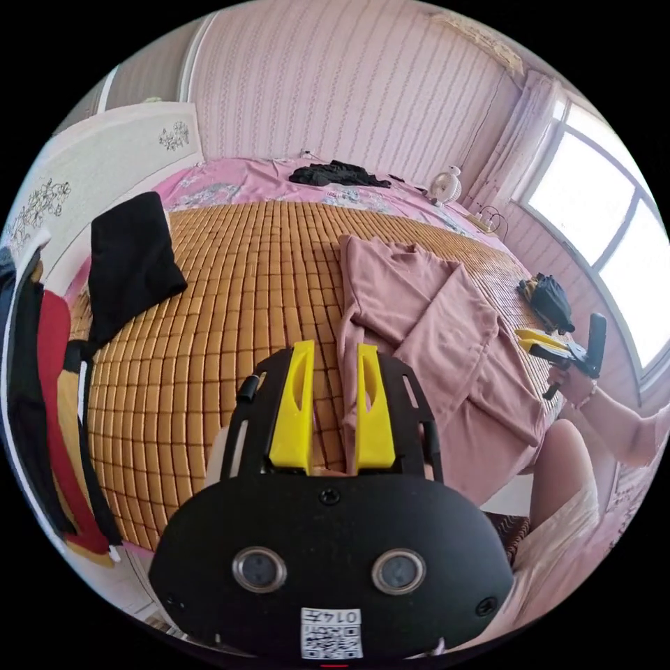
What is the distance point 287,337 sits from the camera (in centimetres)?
33.2

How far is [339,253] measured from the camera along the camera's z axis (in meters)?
0.495

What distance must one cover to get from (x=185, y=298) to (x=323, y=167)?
118.7 cm

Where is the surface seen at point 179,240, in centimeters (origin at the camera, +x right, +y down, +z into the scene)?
(-47.4, -30.5, 42.9)

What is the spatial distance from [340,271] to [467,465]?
1.599 feet

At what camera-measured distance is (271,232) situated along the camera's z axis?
0.506 meters

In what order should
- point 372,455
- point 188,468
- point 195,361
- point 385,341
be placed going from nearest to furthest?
point 372,455 < point 188,468 < point 195,361 < point 385,341

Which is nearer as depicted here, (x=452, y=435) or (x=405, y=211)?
(x=452, y=435)

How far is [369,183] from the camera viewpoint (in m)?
1.044

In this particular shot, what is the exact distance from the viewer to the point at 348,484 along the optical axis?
0.161 ft

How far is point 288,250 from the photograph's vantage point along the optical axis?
46.5 centimetres

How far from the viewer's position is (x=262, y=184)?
748 millimetres

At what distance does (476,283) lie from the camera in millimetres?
631

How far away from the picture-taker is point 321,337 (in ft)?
1.133

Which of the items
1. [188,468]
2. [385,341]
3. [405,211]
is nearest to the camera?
[188,468]

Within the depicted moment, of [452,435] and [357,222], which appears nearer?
[452,435]

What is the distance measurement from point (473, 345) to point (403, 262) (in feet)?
0.977

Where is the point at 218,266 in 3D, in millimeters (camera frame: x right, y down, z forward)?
(-278, -178, 393)

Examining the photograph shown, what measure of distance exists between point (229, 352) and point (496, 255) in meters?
1.503

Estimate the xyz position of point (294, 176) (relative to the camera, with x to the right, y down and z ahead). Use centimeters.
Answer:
(-22.7, -88.6, 82.1)

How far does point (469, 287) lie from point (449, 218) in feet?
3.041

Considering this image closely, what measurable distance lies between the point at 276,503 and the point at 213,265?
19.71 inches

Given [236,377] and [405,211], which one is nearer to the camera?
[236,377]
